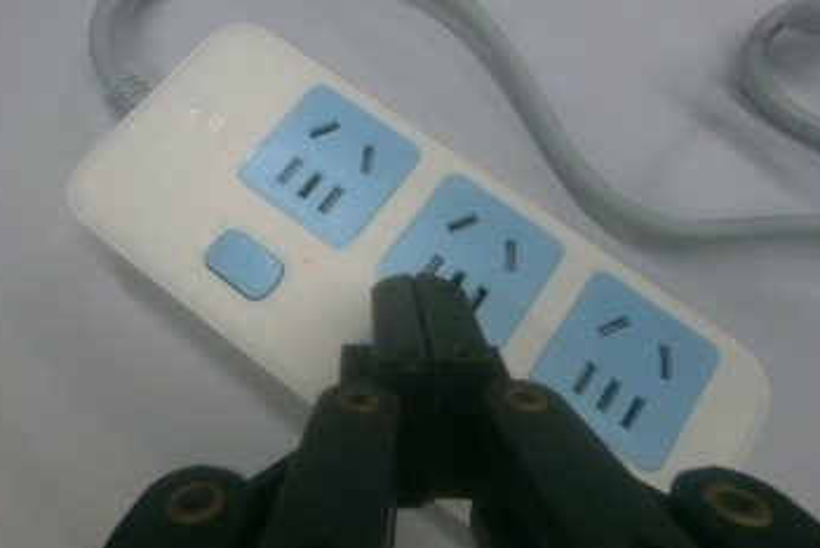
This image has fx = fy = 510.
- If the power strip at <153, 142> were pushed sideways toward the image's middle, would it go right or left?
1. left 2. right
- 2. right
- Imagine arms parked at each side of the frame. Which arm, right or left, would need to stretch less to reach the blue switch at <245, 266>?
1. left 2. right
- 1. left
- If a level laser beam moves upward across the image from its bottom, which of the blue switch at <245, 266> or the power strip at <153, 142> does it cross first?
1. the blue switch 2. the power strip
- 1. the blue switch
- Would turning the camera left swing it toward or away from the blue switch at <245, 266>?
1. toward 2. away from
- 1. toward
